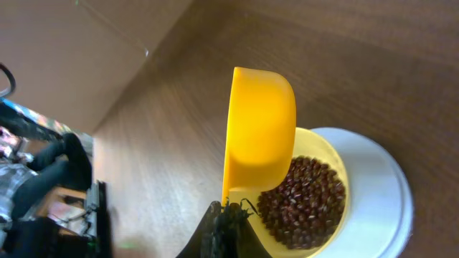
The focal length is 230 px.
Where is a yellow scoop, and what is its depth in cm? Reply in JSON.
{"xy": [262, 114], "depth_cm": 9.5}
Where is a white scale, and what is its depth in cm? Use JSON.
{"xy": [375, 233], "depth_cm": 18.5}
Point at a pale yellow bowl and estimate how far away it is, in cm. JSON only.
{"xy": [313, 147], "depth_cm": 22.5}
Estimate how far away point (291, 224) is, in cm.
22.0
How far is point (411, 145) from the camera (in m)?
0.226
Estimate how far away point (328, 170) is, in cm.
22.1
